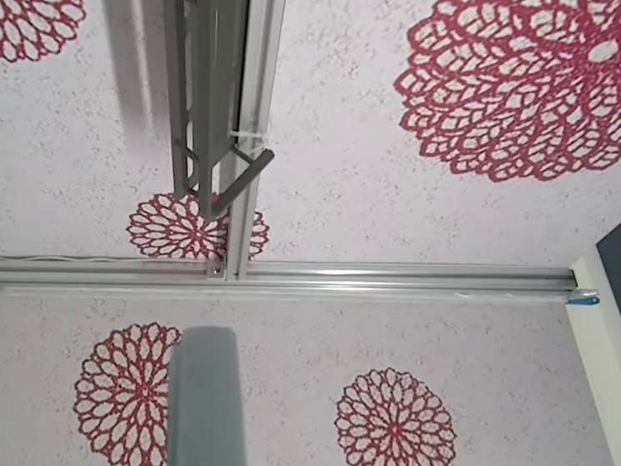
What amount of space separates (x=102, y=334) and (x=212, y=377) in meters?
0.800

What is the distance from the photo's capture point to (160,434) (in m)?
0.758

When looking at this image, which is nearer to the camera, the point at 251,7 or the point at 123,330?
the point at 251,7

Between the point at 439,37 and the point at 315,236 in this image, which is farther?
the point at 315,236

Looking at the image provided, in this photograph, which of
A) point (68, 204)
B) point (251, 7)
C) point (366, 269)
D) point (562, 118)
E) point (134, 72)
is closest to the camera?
point (251, 7)

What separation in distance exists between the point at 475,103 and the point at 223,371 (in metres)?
0.609

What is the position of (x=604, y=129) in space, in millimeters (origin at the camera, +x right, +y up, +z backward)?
(317, 105, -706)

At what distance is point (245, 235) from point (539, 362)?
486 millimetres

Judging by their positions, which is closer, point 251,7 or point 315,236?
point 251,7

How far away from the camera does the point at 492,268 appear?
955 millimetres

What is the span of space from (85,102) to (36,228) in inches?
10.45

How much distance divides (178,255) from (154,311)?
9.0cm

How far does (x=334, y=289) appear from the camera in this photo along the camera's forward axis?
0.907m

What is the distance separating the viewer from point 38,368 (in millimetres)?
772

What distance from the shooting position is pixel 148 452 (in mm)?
742

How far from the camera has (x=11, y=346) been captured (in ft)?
2.563

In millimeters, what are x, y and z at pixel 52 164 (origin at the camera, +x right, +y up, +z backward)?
(-329, 81, -670)

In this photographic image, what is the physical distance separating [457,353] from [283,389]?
27.5 cm

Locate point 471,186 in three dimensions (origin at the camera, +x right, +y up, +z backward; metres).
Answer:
(0.196, 0.053, -0.777)

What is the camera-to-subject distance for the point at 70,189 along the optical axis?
2.337 ft

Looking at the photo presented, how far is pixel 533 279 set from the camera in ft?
3.159

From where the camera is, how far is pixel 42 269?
827 millimetres

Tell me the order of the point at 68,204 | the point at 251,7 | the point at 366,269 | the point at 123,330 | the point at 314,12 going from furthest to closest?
the point at 366,269 > the point at 123,330 > the point at 68,204 > the point at 314,12 > the point at 251,7
